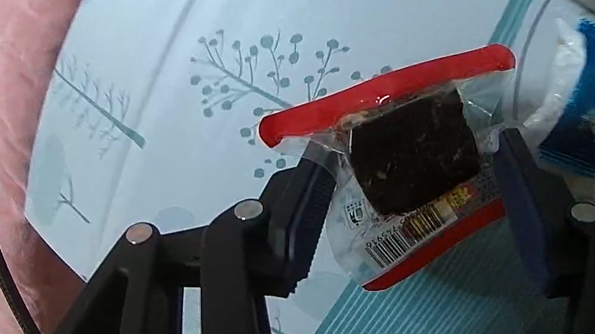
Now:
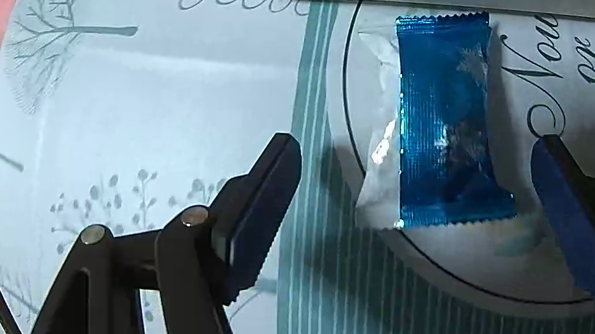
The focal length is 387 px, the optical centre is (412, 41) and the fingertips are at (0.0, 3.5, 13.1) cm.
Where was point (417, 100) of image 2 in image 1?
[585, 85]
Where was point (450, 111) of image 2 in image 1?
out of view
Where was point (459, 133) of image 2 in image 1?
out of view
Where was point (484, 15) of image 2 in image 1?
out of view
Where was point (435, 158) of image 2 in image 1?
[577, 124]
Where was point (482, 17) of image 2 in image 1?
out of view
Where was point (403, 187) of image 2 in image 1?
[551, 133]
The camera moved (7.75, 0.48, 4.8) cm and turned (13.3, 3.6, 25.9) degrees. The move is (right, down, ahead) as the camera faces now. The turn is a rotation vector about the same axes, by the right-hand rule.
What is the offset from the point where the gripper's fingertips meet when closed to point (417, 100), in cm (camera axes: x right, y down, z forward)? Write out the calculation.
In image 1: (585, 85)
Lens distortion: too large to triangulate
Depth by eye ≈ 12.1 cm
Right of the camera = (x − centre x) × depth / focal length = (417 − 412) × 12.1 / 387 = 0.2 cm
Down from the camera = (y − centre y) × depth / focal length = (100 − 41) × 12.1 / 387 = 1.8 cm
Offset = (right, down, depth) − fingertips = (0.2, 1.8, 12.1) − (0.0, 3.5, 13.1) = (0.2, -1.7, -1.0) cm
Between the fingers? no
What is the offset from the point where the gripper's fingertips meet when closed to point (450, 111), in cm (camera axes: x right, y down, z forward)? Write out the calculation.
In image 1: out of view, so can't triangulate
Depth by eye ≈ 12.1 cm
Right of the camera = (x − centre x) × depth / focal length = (450 − 412) × 12.1 / 387 = 1.2 cm
Down from the camera = (y − centre y) × depth / focal length = (111 − 41) × 12.1 / 387 = 2.2 cm
Offset = (right, down, depth) − fingertips = (1.2, 2.2, 12.1) − (0.0, 3.5, 13.1) = (1.2, -1.3, -1.0) cm
Between the fingers? maybe
